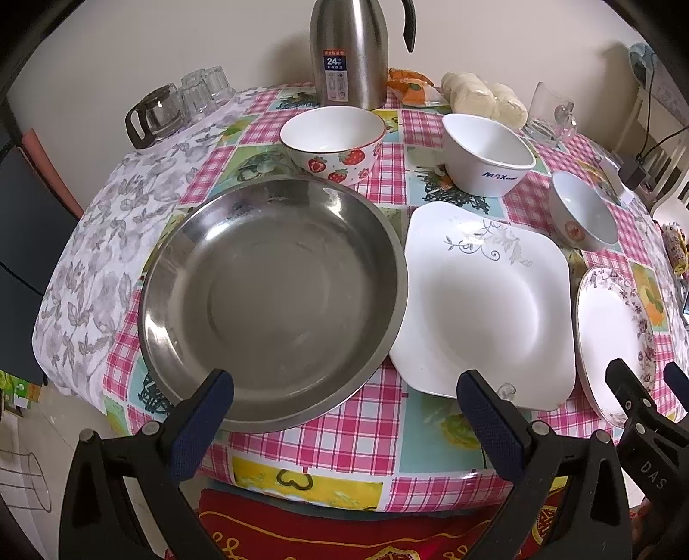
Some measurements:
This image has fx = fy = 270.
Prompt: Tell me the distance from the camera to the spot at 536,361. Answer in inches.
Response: Approximately 7 in

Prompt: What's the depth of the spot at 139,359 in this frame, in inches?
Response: Approximately 8 in

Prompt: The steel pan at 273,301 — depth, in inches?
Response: Approximately 9 in

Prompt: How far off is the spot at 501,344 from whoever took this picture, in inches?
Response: Approximately 7 in

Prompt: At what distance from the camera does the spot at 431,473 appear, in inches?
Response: Approximately 6 in

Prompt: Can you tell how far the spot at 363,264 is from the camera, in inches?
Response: Approximately 9 in

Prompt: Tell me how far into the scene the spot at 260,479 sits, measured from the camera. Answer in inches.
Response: Approximately 6 in

